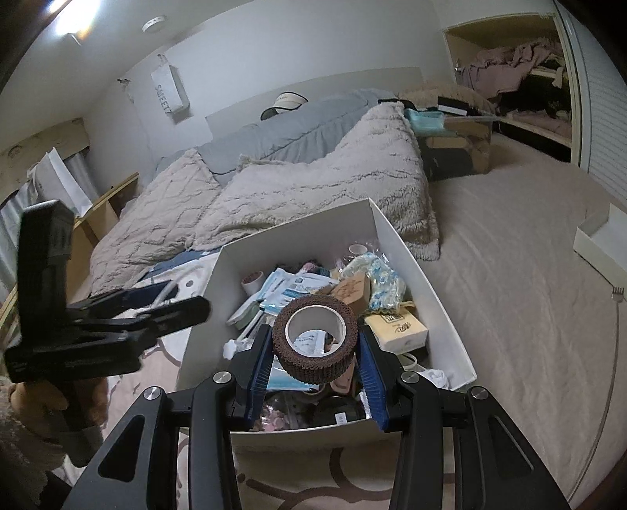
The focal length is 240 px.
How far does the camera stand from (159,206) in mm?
737

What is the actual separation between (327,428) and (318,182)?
49.7 centimetres

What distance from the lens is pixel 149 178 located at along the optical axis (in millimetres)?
832

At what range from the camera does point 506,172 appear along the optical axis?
0.55 meters

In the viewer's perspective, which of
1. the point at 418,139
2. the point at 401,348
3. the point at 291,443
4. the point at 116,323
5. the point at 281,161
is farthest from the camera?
the point at 281,161

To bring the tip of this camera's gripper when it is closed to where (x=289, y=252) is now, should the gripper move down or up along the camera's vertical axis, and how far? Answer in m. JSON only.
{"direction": "up", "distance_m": 0.066}

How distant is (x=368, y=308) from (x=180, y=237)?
70.6 centimetres

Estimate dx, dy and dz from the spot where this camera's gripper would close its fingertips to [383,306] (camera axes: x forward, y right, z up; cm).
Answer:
(12.5, 7.3, -0.3)

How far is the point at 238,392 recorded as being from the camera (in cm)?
7.2

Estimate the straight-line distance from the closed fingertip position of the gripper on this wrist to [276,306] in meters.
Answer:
0.17

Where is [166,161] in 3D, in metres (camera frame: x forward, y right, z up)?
(0.865, -0.675, 0.492)

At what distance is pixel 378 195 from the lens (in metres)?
0.42

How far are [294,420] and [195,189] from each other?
0.83 meters

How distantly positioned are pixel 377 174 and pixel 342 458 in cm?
45.7

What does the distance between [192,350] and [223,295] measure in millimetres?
122

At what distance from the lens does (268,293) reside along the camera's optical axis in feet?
1.08

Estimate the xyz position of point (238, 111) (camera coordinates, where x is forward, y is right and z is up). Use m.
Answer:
(0.993, -0.390, 0.803)

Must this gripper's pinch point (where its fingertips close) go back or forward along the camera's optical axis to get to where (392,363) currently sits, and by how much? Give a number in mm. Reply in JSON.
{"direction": "back", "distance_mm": 45}

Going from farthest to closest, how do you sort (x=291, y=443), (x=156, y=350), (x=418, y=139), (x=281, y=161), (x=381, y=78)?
(x=381, y=78) → (x=281, y=161) → (x=418, y=139) → (x=156, y=350) → (x=291, y=443)

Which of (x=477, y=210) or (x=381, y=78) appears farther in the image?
(x=381, y=78)

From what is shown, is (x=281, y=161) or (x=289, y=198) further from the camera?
(x=281, y=161)

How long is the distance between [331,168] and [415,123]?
0.27 metres

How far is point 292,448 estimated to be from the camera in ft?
0.63

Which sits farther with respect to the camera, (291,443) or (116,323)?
(291,443)

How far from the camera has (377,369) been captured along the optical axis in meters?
0.08

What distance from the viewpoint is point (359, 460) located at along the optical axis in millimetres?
188

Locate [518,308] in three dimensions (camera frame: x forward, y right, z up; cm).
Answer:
(26.0, 29.9, -5.8)
